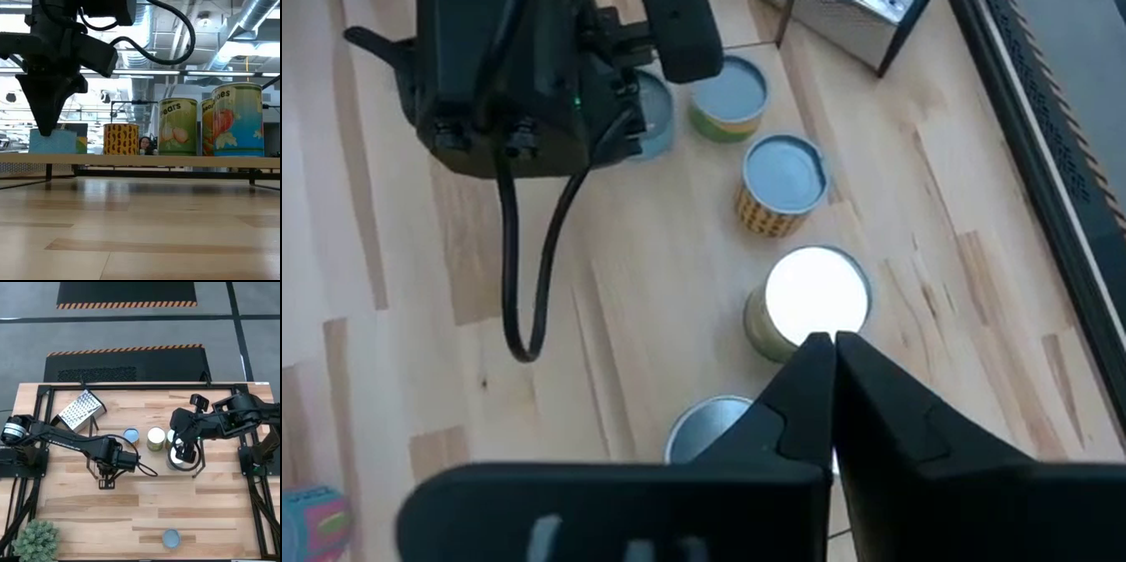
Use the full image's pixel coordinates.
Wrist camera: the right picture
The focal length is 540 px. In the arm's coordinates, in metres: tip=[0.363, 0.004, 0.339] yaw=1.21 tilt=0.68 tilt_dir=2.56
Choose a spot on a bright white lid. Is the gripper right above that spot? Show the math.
Bright white lid: at (814, 292)
Going straight down, the gripper lands at: (718, 414)
Error right in the image ≈ 0.046 m
Error up in the image ≈ 0.069 m
Image right, in the arm's axes = (cos(yaw), sin(yaw)) = (cos(1.21), sin(1.21)) = (0.353, 0.936)
Image up, in the arm's axes = (-sin(yaw), cos(yaw)) = (-0.936, 0.353)
Move = error right × image right + error up × image up = 0.046 × (0.353, 0.936) + 0.069 × (-0.936, 0.353) = (-0.048, 0.067) m
Target = tip + move = (0.363, 0.004) + (-0.048, 0.067) = (0.315, 0.071) m
Distance to move = √((-0.048)² + 0.067²) = 0.082 m
Lined up (within 0.02 m)? 0.082 ≥ 0.02, so no
